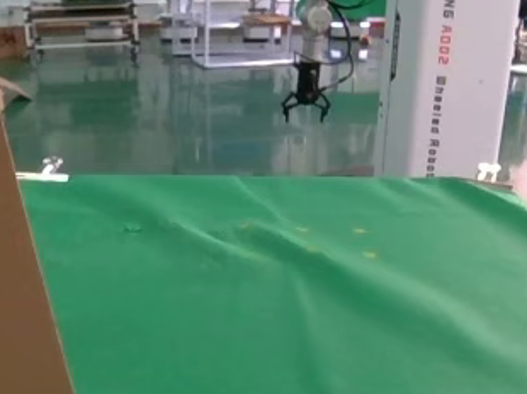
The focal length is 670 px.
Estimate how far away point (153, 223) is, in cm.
70.2
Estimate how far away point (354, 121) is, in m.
4.012
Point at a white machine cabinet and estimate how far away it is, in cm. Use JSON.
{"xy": [453, 4], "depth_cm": 174.2}
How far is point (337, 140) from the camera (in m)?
3.657
